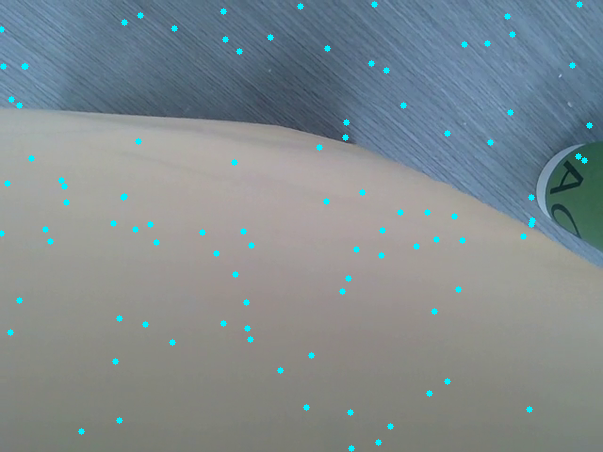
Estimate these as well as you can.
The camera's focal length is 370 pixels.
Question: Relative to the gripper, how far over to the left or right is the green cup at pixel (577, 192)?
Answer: right 17.4 cm

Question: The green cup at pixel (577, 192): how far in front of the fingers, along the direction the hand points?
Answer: 8.1 cm

